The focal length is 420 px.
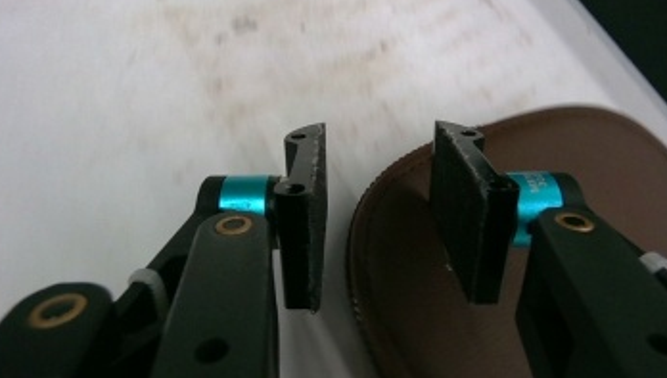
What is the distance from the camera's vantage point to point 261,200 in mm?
85

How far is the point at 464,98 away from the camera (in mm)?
153

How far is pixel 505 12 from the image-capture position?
0.562ft

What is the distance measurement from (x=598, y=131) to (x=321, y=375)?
134 mm

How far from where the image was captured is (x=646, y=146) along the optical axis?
15.6 cm

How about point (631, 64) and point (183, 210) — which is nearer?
point (183, 210)

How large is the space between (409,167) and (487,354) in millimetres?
59

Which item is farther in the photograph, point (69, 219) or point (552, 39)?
point (552, 39)

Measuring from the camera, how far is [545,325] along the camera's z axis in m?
0.07

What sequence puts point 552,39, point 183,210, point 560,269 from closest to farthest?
1. point 560,269
2. point 183,210
3. point 552,39

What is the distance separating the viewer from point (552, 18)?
0.17m

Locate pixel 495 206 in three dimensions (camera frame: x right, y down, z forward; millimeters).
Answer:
(31, 3, 79)

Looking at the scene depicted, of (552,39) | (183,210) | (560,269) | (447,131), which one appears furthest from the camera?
(552,39)

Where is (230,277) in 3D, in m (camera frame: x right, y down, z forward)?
(-0.015, 0.013, 0.063)

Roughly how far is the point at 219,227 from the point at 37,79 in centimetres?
10.1

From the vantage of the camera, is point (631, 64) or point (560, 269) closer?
point (560, 269)

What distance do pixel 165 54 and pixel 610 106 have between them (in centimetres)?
17.0

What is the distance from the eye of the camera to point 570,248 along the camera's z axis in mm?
67

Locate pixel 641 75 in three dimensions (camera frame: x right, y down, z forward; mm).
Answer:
(131, -48, 170)

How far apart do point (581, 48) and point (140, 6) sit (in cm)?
17.4

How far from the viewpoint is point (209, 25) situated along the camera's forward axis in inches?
5.83

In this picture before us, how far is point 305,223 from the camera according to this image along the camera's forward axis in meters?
0.08
